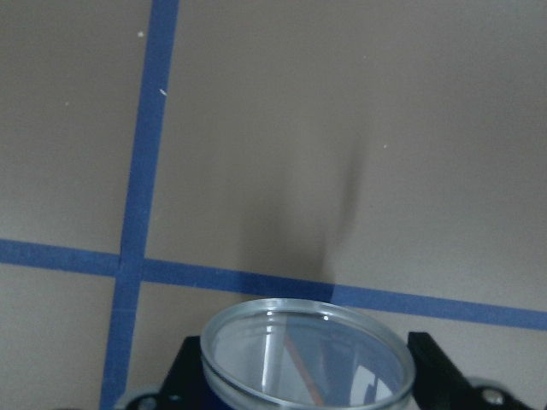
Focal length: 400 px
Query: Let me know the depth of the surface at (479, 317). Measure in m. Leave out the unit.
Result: 0.194
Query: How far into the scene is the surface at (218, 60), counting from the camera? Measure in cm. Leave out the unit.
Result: 15.8
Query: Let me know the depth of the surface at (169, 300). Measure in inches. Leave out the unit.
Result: 6.6
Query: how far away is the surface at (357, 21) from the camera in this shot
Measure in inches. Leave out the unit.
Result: 6.5
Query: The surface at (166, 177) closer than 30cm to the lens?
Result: yes
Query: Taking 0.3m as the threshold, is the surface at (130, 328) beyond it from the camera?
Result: no
